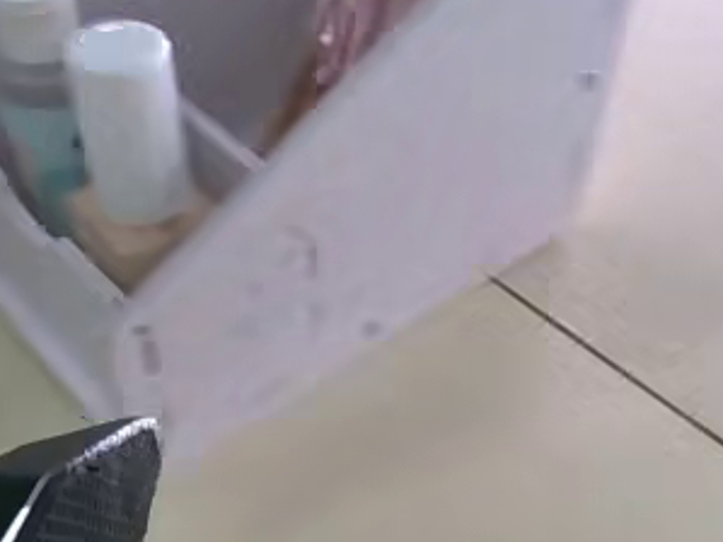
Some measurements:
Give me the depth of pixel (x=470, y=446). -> 29.3 cm
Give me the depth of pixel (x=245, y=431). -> 28.9 cm
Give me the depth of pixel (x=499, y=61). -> 27.1 cm
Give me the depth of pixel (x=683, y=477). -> 28.8 cm
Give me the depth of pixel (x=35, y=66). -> 26.2 cm
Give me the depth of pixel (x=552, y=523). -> 27.3 cm
